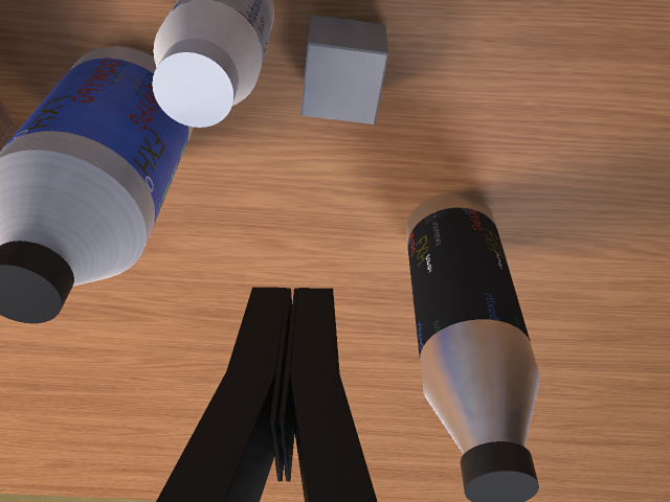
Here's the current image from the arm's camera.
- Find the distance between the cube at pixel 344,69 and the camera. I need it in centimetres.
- 27.0 centimetres
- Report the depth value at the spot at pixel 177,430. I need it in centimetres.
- 53.1 centimetres
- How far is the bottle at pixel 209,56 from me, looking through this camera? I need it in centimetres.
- 21.5 centimetres
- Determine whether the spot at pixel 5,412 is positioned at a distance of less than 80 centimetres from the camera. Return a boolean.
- true
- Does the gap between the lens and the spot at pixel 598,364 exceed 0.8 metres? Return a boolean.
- false
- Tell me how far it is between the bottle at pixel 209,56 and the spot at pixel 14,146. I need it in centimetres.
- 8.7 centimetres
